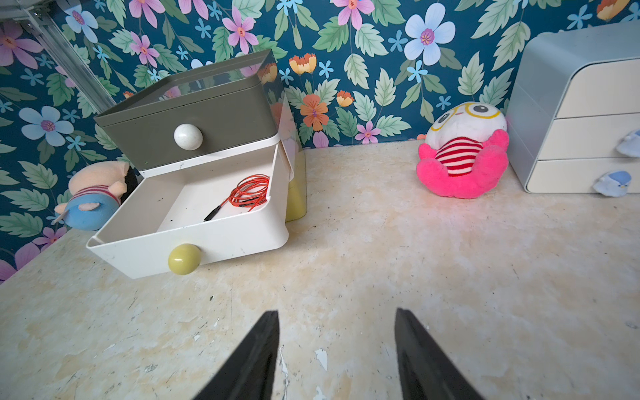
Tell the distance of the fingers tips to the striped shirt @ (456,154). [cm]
32.0 centimeters from the fingertips.
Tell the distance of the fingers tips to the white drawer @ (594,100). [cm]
35.8 centimeters from the fingertips.
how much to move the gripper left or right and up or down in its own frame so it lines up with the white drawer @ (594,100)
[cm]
Move 28.8 centimeters to the right and 6.5 centimeters up.
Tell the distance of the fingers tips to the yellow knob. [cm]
19.1 centimeters from the fingertips.
